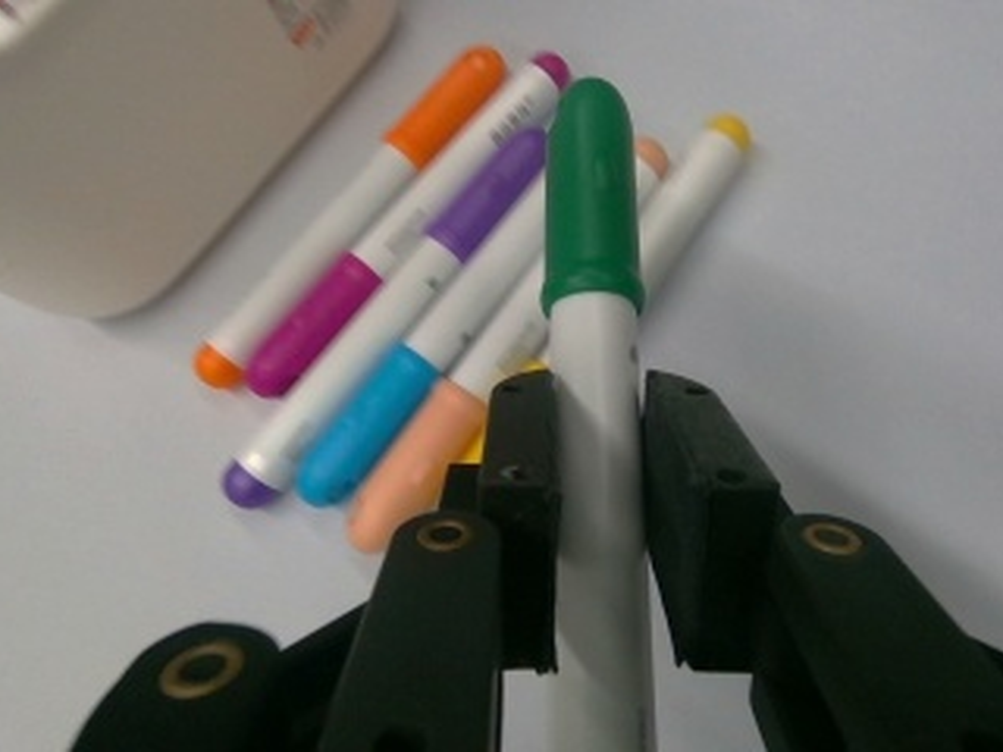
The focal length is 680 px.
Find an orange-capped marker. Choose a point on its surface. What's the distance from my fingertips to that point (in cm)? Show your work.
Where the fingertips would meet: pixel (583, 416), depth ≈ 11.2 cm
Orange-capped marker: pixel (434, 117), depth ≈ 21.3 cm
Ahead = object depth - fingertip depth = 21.3 - 11.2 = 10.1 cm
Right of the fingertips ≈ -3.9 cm
Down from the fingertips ≈ -8.8 cm
Straight-line distance = √(ahead² + right² + down²) = √(10.1² + (-3.9)² + (-8.8)²) = 14.0 cm
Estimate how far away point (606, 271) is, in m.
0.11
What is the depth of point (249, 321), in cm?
19.8
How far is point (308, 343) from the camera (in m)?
0.19
